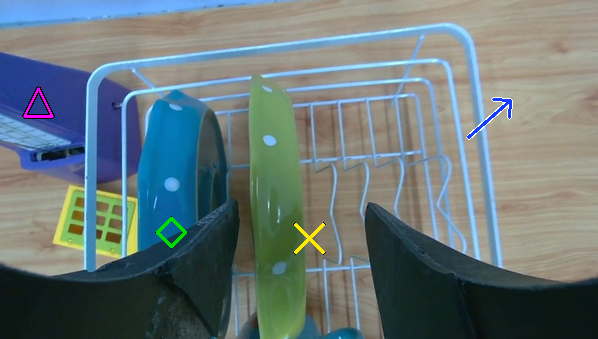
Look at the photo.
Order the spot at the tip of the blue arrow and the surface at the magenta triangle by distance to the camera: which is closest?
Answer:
the surface at the magenta triangle
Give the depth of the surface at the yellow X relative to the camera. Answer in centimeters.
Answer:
33.0 centimeters
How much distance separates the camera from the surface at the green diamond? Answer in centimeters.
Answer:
14.9 centimeters
